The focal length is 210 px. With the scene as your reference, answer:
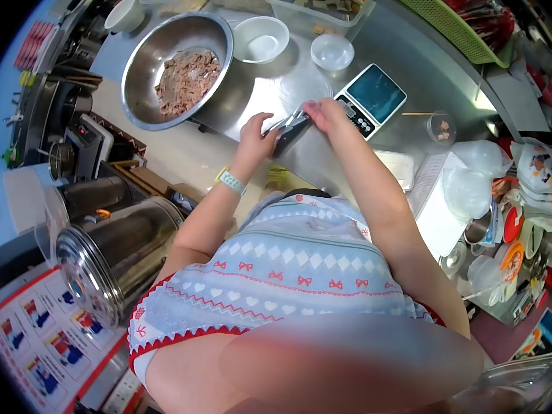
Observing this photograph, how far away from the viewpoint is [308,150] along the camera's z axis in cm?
57.0

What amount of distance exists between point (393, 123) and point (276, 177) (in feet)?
2.88

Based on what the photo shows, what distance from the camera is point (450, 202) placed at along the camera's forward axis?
0.41m

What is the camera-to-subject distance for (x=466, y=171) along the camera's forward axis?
0.37m

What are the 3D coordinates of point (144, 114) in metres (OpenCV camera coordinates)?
(-0.414, -0.287, 0.521)

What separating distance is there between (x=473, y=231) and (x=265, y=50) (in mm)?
907

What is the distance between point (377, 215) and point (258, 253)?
21.2cm

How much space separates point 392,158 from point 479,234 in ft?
1.47

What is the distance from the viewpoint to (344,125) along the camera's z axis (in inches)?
15.15

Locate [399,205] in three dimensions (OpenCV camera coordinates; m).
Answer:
(0.213, -0.003, 0.324)

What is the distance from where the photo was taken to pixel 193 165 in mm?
1578

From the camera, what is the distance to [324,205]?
476mm

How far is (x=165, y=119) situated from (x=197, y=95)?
126 mm

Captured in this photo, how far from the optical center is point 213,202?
0.42 meters

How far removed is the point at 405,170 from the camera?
0.52m

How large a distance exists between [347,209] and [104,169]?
1.47m

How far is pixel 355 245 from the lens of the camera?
28.0 cm

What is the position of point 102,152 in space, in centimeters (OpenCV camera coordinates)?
(-121.5, -37.7, 107.6)
